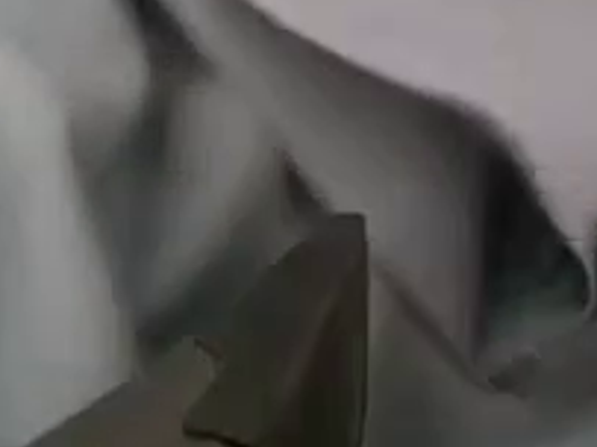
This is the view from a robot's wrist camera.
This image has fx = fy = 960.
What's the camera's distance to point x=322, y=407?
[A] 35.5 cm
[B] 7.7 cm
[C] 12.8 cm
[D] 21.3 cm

B

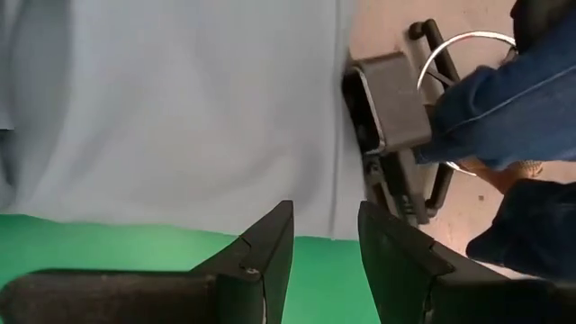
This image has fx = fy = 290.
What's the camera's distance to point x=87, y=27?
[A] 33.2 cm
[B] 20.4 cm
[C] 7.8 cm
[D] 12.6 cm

D

